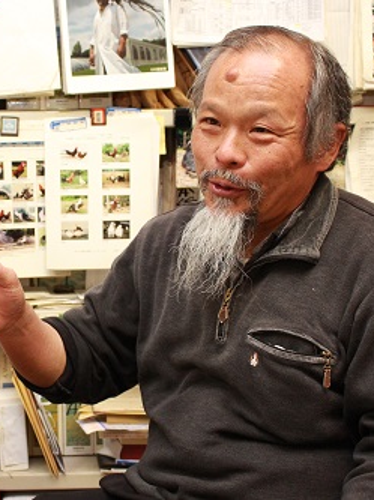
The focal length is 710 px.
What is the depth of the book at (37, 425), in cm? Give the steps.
Edges: (15, 375), (58, 475)
Real span: about 29.7 cm
Apparent span = sqrt((58 - 15)^2 + (475 - 375)^2) = 109 px
Distance = focal length * real span / apparent span = 710 * 29.7 / 109 = 193.5 cm
